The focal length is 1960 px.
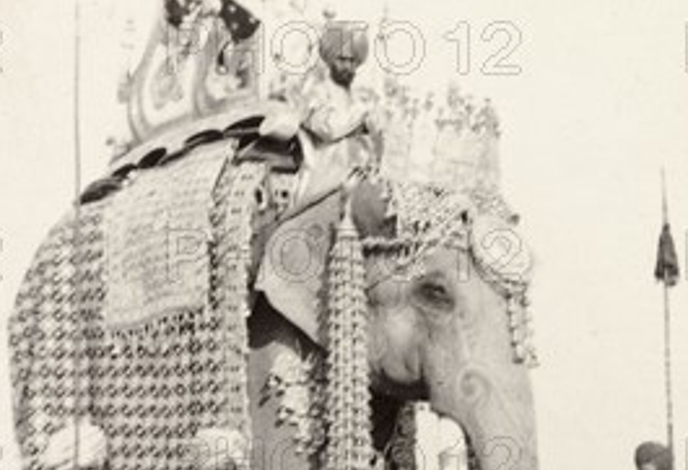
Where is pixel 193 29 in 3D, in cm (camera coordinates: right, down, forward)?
(-88, -120, 1159)

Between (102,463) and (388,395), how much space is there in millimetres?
1675

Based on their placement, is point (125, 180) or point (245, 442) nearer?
point (245, 442)

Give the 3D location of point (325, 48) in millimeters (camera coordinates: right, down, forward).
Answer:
(-93, -972, 10289)

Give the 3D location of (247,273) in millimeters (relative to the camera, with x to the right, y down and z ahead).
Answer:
(-483, 197, 9897)

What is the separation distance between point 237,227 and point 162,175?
960 mm

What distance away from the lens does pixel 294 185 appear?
1012cm

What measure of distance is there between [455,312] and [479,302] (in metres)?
0.12

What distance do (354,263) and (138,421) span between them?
1544 mm

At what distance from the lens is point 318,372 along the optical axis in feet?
32.3

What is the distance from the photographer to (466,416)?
9287 mm

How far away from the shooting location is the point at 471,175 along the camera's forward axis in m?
9.93

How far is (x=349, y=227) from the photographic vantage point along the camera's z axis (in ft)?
31.9

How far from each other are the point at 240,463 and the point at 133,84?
350 centimetres

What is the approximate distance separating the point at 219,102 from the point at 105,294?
1321 mm

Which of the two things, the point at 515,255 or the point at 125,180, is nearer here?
the point at 515,255

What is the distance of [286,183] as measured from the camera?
10.2 m

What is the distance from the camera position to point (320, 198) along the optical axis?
9950mm

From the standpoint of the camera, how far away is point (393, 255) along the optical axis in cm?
965

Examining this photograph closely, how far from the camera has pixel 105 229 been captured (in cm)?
1080
